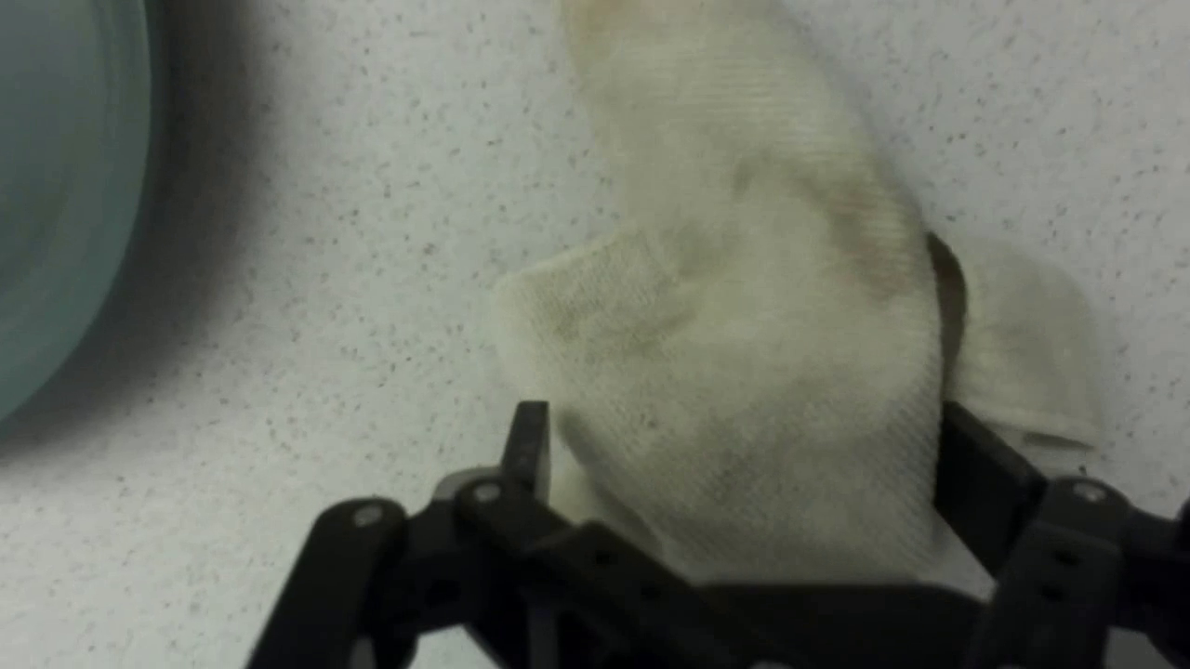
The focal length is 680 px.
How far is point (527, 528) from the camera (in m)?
0.105
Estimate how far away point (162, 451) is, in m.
0.230
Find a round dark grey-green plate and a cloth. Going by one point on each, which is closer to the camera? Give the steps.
Round dark grey-green plate: pixel (57, 187), depth ≈ 20.1 cm
Cloth: pixel (744, 352), depth ≈ 17.0 cm
Compare the depths: 17.0 < 20.1
Closer: cloth
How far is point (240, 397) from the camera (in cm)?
22.3
